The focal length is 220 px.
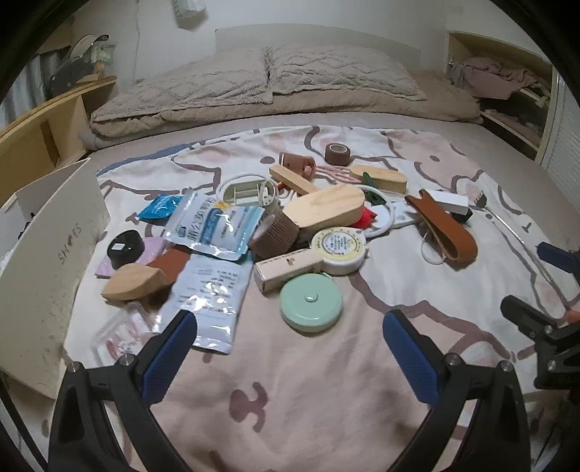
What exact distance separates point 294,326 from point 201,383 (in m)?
0.08

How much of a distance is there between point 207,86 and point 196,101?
0.229 feet

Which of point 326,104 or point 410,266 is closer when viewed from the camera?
point 410,266

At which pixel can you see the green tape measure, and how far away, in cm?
(311, 303), 16.8 cm

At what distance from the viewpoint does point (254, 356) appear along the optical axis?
0.481 feet

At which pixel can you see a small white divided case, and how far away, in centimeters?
[248,191], 26.3 centimeters

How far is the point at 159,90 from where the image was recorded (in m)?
0.56

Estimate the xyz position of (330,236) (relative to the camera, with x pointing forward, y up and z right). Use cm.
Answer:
(20.8, 1.3, 4.0)

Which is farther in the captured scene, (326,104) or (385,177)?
(326,104)

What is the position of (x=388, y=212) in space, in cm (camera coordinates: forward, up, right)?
(24.4, 4.3, 11.9)

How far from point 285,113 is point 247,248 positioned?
646mm

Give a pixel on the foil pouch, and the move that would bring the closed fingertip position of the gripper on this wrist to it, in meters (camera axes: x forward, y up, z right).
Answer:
(212, 290), offset (0.048, 0.000, -0.063)

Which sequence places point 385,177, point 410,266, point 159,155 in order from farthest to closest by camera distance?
point 159,155
point 385,177
point 410,266

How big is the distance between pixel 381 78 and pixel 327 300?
927 millimetres

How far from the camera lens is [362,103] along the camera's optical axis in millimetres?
667

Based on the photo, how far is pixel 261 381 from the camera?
0.13m

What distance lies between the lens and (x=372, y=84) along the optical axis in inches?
25.45

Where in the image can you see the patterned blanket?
(398, 290)

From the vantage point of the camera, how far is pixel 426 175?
31.7cm

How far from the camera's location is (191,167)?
352mm

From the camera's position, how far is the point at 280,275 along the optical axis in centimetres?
17.8
